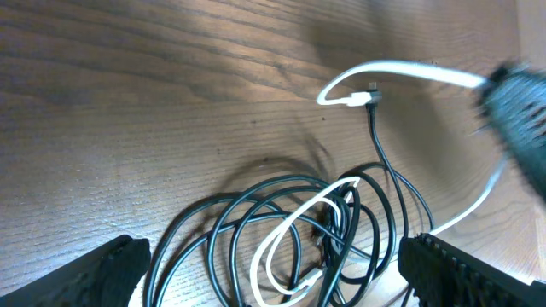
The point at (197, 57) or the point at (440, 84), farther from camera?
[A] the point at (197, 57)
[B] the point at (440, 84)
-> [B]
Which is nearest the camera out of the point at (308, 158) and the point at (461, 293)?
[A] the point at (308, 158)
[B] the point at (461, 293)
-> [B]
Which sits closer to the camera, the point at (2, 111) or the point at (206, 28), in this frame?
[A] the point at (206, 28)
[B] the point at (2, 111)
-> [B]
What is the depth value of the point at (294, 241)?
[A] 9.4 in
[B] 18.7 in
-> [A]
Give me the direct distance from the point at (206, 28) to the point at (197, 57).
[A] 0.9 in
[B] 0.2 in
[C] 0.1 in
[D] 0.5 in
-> [A]
